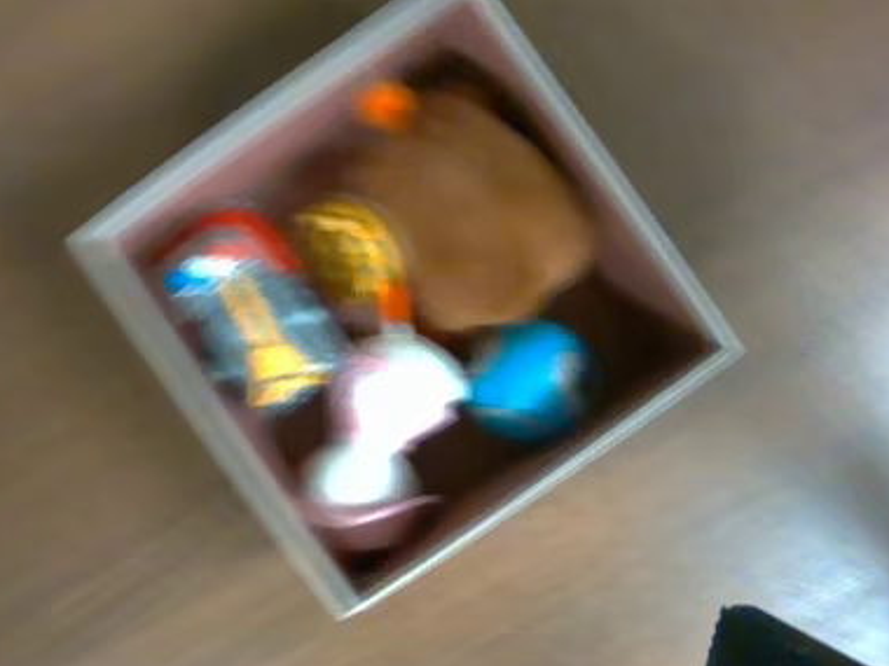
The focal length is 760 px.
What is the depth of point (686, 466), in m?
0.393
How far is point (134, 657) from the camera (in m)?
0.404
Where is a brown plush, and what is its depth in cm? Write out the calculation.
Pixel: (478, 202)
Edge pixels: (389, 134), (545, 302)
Apparent span = √((545 − 389)² + (302 − 134)²) = 229 px
Actual span ≈ 10.1 cm
Depth = focal length × actual span / apparent span = 760 × 10.1 / 229 = 33.5 cm
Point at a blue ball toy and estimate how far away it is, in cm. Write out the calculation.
Pixel: (529, 368)
Edge pixels: (515, 437), (543, 321)
Apparent span = √((543 − 515)² + (437 − 321)²) = 119 px
Actual span ≈ 5.4 cm
Depth = focal length × actual span / apparent span = 760 × 5.4 / 119 = 34.5 cm
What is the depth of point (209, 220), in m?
0.344
